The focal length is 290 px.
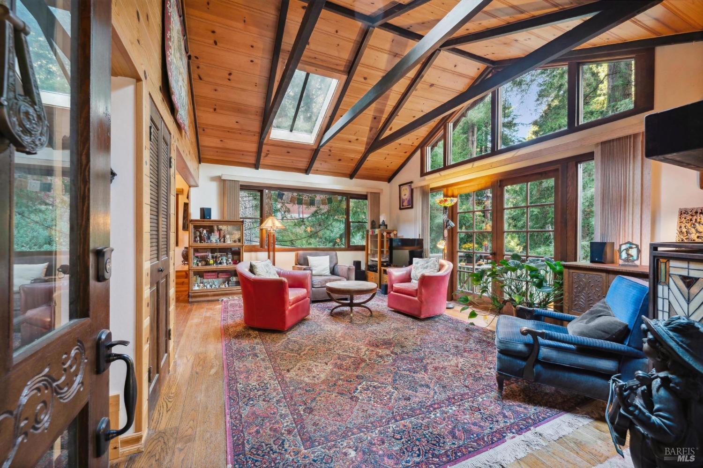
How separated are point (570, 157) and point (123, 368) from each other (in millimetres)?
4699

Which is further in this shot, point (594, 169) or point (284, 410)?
point (594, 169)

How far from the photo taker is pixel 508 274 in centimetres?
363

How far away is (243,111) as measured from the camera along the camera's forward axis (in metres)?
4.58

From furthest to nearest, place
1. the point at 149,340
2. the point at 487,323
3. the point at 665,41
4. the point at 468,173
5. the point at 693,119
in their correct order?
1. the point at 468,173
2. the point at 487,323
3. the point at 665,41
4. the point at 149,340
5. the point at 693,119

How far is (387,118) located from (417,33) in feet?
5.06

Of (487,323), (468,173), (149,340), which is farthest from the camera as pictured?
(468,173)

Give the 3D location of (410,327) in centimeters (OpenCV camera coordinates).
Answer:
(74, 117, 358)

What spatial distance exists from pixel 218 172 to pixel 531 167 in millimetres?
5262

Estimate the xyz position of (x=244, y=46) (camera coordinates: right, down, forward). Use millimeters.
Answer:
(-1343, -2367, 3598)

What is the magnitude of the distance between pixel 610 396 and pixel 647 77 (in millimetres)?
3322

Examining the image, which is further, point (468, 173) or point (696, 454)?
point (468, 173)

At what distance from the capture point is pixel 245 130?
4.95m

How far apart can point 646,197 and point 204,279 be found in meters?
6.10

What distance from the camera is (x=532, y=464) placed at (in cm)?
149

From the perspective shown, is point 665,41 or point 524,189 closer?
point 665,41

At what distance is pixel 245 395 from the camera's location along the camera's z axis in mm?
2088

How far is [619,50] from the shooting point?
2.93m

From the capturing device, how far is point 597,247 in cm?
293

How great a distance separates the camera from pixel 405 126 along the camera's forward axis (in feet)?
15.3

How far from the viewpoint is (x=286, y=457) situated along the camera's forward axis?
152cm

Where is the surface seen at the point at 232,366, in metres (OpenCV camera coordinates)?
(-1.06, 1.18, 2.53)

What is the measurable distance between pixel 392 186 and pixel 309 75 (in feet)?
10.5
